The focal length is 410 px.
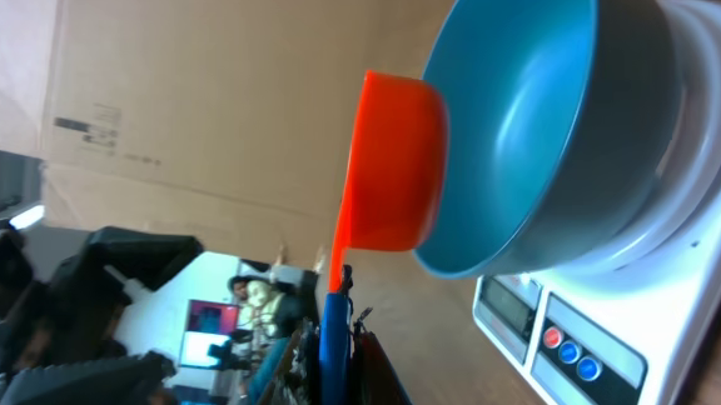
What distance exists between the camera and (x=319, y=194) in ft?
3.492

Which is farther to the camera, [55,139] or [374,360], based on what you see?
[55,139]

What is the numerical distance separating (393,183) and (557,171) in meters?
0.059

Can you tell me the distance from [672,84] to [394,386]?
0.496ft

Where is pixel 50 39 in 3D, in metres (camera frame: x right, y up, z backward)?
(-0.668, 0.352, -0.849)

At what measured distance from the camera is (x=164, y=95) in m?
0.923

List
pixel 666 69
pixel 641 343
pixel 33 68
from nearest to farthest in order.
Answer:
pixel 666 69 → pixel 641 343 → pixel 33 68

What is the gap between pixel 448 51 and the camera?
0.863ft

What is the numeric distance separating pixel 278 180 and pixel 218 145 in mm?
169

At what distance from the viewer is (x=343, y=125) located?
3.351ft

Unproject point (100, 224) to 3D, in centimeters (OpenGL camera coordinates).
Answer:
(-63.2, -5.4, -96.5)

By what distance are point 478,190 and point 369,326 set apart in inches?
15.10

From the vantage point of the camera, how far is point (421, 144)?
0.378ft

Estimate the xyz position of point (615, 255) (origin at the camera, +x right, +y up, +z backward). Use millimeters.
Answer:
(115, -24, -186)

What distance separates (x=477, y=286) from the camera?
0.322 metres

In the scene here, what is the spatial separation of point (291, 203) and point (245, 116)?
0.244 m

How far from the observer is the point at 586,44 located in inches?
8.49

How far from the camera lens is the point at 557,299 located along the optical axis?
23.4 centimetres

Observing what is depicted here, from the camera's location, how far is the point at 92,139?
92.1 centimetres

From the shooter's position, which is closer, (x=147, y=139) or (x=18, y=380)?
(x=18, y=380)

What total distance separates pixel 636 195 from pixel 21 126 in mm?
1145

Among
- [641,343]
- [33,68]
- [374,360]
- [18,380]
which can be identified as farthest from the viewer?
[33,68]

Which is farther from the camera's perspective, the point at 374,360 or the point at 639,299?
the point at 639,299
